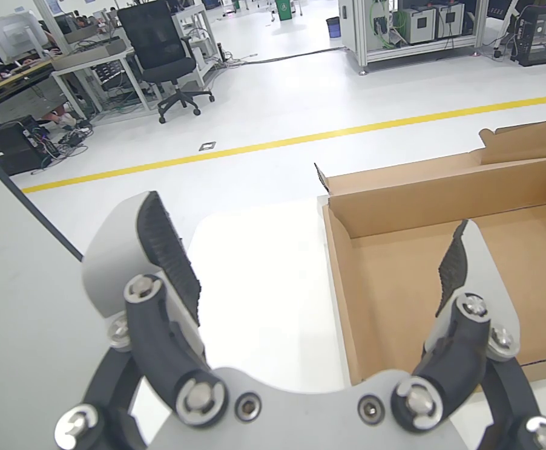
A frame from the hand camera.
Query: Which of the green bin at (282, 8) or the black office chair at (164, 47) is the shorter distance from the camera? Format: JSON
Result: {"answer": "black office chair"}
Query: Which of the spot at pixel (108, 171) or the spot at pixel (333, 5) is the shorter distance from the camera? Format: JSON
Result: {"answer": "spot at pixel (108, 171)"}
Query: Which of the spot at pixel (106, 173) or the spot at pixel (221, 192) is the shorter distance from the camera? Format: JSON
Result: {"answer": "spot at pixel (221, 192)"}
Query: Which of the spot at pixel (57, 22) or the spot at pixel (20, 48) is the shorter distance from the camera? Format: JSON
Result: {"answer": "spot at pixel (20, 48)"}
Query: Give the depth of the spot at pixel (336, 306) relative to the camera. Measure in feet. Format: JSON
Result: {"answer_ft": 1.1}
